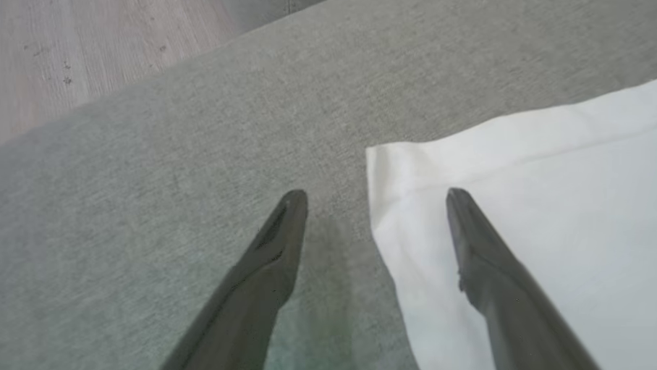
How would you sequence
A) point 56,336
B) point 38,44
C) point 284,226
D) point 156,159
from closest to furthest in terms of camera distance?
point 284,226, point 56,336, point 156,159, point 38,44

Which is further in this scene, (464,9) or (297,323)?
(464,9)

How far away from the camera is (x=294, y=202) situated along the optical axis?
100 mm

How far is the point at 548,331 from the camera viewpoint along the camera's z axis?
58mm

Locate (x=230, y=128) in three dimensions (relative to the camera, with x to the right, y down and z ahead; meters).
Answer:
(-0.036, -0.021, 0.136)

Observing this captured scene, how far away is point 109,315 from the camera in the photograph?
0.114 meters

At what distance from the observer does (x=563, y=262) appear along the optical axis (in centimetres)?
9.6

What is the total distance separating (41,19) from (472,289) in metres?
0.883

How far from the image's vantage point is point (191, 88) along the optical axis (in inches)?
5.94

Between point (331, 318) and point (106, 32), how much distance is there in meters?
0.744

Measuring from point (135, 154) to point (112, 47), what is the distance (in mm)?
630

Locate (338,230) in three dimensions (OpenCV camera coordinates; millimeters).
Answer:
(3, 14, 112)

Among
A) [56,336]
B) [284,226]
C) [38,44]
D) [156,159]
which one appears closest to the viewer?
[284,226]

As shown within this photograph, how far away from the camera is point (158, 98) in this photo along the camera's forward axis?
0.499ft

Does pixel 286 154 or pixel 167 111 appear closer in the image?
pixel 286 154

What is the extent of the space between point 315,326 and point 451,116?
0.270ft

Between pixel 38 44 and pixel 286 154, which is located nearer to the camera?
pixel 286 154

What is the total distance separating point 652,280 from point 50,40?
2.849 feet

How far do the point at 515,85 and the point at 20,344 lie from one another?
18.3cm

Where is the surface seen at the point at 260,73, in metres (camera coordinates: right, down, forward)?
(-0.028, -0.046, 0.147)

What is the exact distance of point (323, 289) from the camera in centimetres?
10.6

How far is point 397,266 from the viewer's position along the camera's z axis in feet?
0.342

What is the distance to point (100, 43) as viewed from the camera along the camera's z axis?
0.648m
